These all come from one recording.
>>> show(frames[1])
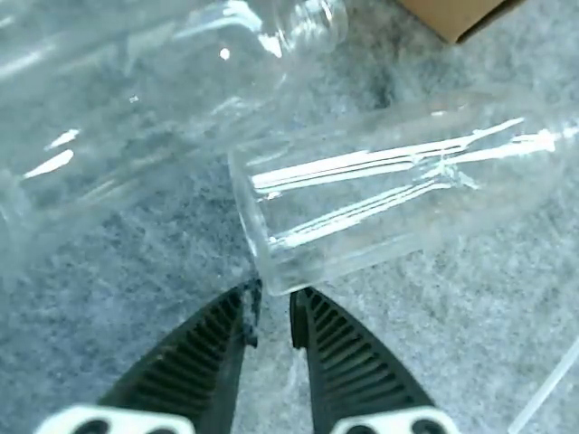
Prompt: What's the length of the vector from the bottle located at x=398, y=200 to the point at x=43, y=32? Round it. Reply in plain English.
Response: Roughly 0.12 m.

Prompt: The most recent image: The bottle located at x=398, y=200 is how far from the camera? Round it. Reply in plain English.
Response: It's about 0.14 m away.

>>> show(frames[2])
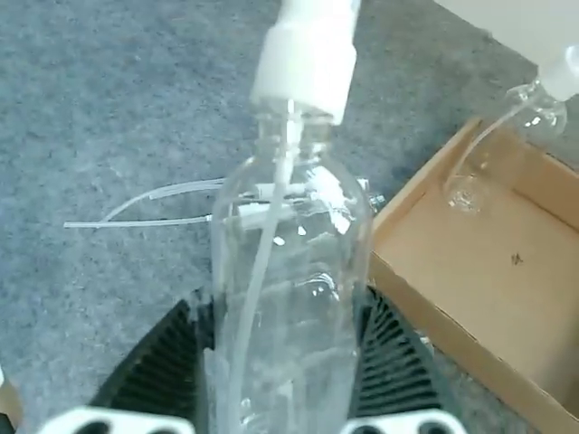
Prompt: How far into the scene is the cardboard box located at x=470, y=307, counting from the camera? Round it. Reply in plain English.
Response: Around 0.26 m.

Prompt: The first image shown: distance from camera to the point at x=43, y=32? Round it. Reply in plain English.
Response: 0.12 m or so.

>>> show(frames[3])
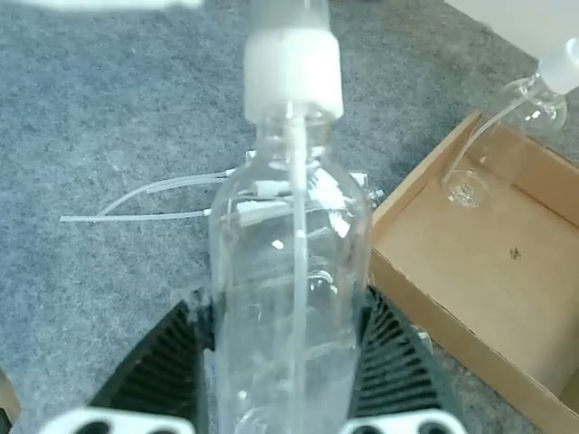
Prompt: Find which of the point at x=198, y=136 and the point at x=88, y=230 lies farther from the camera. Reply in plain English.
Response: The point at x=198, y=136 is further away.

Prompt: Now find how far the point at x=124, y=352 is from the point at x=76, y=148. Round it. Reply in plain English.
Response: It comes to 0.15 m.

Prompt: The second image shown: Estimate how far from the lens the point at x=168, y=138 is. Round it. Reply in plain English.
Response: It's 0.31 m away.

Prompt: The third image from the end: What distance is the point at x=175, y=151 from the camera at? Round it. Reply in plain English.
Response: I'd estimate 0.13 m.

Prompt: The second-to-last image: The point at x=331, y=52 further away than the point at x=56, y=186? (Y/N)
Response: N

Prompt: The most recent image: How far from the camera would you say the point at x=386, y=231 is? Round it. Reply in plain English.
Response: About 0.28 m from the camera.

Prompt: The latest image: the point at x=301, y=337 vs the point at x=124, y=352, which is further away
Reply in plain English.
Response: It would be the point at x=124, y=352.

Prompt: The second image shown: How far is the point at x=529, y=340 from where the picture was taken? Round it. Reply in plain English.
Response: Looks like 0.25 m.

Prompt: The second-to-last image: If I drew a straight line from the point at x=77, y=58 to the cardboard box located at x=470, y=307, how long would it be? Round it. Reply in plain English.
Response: It's about 0.36 m.

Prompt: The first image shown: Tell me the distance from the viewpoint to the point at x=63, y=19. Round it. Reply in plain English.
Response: Maybe 0.12 m.

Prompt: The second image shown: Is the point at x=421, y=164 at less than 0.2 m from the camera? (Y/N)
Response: N

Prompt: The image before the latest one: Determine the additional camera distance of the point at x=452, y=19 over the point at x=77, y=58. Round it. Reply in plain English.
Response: by 0.10 m

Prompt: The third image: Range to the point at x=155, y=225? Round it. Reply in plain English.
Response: It's 0.26 m away.

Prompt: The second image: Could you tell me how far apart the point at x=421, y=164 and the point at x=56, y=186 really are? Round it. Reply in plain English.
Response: Close to 0.26 m.

